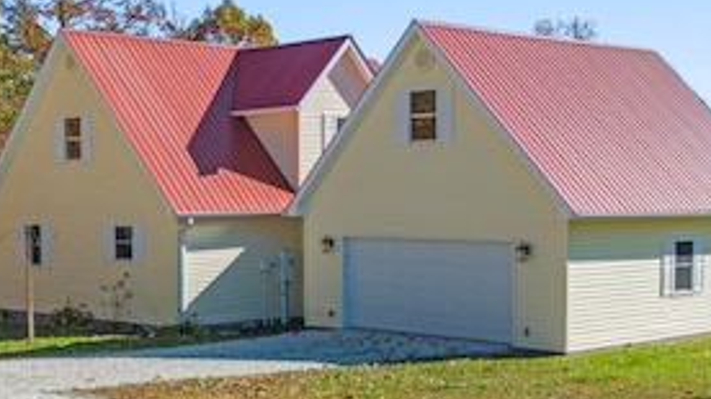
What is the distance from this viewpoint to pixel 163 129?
998 inches

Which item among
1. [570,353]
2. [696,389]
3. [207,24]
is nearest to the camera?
[696,389]

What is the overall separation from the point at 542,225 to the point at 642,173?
9.70ft

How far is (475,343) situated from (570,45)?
7.59 m

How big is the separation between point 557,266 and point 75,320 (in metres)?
10.3

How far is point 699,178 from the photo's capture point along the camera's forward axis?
23.6 meters

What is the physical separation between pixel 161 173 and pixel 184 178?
1.65ft

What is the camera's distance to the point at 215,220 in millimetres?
24128

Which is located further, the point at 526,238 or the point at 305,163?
the point at 305,163

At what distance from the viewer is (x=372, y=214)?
75.6ft

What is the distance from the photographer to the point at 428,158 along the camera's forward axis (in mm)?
22179

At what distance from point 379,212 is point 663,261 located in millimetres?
5082

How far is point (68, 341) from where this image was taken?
2264cm

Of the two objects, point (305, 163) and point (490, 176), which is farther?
point (305, 163)

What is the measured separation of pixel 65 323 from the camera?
25.3m

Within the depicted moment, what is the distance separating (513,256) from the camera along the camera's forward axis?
21.0m

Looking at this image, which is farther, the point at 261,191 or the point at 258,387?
the point at 261,191

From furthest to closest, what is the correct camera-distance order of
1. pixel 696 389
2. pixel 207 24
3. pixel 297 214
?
pixel 207 24
pixel 297 214
pixel 696 389

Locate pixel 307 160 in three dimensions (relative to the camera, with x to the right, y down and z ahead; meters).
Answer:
(-1.02, -0.83, 26.33)

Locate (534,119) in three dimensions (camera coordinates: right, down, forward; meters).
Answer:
(3.16, -1.43, 22.06)

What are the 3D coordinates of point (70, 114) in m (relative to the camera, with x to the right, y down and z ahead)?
(-6.11, -1.81, 26.12)

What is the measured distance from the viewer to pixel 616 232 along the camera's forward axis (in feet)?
69.5

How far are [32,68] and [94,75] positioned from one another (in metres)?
16.9
